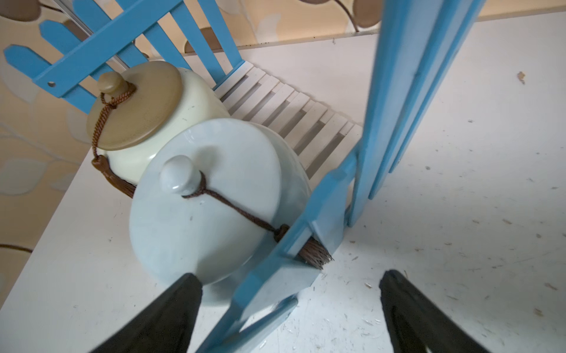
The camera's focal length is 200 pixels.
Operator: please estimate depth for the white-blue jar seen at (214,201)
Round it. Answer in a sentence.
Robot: From the viewpoint of this photo, the white-blue jar seen at (214,201) is 12 cm away.
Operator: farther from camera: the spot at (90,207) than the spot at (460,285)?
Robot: Yes.
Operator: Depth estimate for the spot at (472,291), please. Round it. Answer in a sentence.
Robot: The estimated depth of the spot at (472,291) from the camera is 18 cm.
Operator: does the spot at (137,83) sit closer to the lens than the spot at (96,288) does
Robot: Yes.
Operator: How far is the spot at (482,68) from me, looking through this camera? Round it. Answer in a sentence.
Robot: The camera depth at the spot at (482,68) is 26 cm.
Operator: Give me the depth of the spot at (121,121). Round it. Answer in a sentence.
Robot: The z-distance from the camera to the spot at (121,121) is 18 cm.
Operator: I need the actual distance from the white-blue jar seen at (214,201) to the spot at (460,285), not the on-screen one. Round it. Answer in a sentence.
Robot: In the real scene, the white-blue jar seen at (214,201) and the spot at (460,285) are separated by 22 cm, point to point.
